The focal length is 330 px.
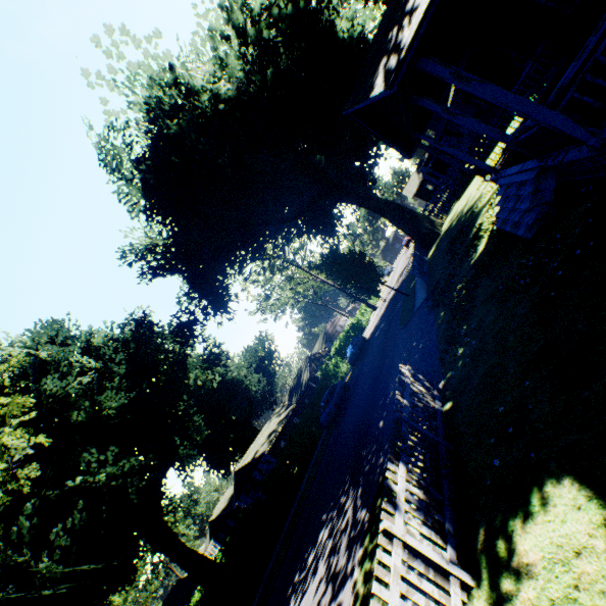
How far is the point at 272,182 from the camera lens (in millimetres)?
23305

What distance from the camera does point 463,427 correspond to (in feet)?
21.3

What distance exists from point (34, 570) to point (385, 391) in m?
20.4

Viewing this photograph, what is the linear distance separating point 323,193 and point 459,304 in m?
22.8

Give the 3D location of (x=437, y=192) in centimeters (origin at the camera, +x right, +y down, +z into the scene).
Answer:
(2430, -1981, 5960)

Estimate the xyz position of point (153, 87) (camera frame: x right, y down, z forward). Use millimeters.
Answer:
(-10098, -14541, 22505)

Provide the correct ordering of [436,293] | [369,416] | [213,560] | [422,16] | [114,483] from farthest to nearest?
[213,560]
[114,483]
[436,293]
[369,416]
[422,16]

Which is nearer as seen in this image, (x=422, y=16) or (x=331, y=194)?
(x=422, y=16)

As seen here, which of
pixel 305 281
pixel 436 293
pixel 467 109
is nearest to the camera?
pixel 436 293

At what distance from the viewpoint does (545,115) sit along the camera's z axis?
553 centimetres

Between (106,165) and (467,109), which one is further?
(467,109)

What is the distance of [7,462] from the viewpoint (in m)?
11.9

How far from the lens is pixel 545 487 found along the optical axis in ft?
12.9

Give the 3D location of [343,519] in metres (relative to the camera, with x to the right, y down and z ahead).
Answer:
(1.29, 6.92, 10.20)

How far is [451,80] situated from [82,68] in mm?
28818

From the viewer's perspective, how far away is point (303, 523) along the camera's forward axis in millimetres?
15418

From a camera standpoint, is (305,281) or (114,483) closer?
(114,483)

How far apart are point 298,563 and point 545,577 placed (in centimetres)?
1185

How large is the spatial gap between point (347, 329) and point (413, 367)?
41439 mm

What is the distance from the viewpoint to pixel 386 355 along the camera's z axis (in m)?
19.8

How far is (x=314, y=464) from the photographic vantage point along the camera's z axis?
21.8 meters

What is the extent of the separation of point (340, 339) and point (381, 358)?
1373 inches

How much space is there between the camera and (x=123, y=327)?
31236mm
